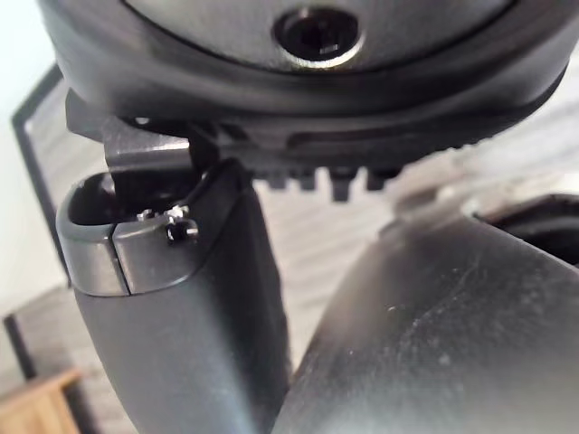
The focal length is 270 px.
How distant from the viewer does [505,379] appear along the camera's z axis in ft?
0.123

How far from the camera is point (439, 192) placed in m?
0.619

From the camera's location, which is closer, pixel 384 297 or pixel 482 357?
pixel 482 357

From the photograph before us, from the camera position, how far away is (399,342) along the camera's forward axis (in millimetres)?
52

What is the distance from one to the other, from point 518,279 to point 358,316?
3.4cm

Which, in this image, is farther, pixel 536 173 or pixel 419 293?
pixel 536 173

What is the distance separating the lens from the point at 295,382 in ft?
0.207

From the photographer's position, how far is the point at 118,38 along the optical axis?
0.121 ft

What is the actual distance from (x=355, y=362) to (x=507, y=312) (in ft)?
0.093

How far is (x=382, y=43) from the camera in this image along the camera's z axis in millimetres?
37

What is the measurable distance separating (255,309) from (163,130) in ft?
0.126

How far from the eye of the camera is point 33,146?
1125 mm

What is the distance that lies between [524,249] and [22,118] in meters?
1.639

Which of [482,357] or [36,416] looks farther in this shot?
[36,416]

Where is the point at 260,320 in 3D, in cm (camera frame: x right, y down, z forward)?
(-0.8, 2.2, 5.9)

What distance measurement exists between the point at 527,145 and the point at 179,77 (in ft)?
2.286

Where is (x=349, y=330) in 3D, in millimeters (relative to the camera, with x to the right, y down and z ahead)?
(13, 27, 67)

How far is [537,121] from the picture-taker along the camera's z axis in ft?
1.697

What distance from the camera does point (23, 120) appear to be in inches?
43.77

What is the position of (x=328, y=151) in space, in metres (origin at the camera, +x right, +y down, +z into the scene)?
(0.008, -0.015, 0.061)

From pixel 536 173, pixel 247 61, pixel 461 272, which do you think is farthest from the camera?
pixel 536 173

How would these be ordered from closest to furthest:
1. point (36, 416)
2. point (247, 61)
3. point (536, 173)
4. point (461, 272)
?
point (247, 61), point (461, 272), point (536, 173), point (36, 416)
